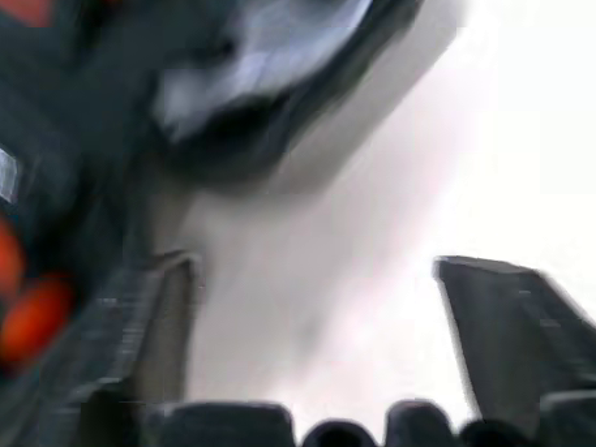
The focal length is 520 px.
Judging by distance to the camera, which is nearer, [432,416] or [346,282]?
[432,416]

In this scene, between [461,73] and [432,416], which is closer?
[432,416]

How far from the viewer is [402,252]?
0.16 m

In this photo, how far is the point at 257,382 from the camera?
14.5cm

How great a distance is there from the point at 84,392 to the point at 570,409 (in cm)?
5.8

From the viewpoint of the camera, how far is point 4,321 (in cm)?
13.8

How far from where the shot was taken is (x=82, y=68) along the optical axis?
168 mm

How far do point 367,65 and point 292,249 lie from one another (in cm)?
6.6

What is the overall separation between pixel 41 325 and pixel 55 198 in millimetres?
36

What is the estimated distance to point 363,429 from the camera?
6.0 centimetres

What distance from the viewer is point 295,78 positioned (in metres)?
0.16

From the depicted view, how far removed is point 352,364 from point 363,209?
4.8cm

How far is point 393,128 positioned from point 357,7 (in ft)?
0.13

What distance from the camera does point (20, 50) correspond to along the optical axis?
0.17m

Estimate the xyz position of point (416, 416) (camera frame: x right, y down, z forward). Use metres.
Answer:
(0.014, 0.023, 0.060)

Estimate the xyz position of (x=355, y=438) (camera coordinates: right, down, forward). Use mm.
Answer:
(7, 25, 60)

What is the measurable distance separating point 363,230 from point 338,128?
3.6cm

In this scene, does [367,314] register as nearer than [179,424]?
No

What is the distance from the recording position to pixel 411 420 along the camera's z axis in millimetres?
60

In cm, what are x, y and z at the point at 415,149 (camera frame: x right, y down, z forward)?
(3.8, -2.4, 16.9)

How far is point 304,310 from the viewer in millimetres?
152
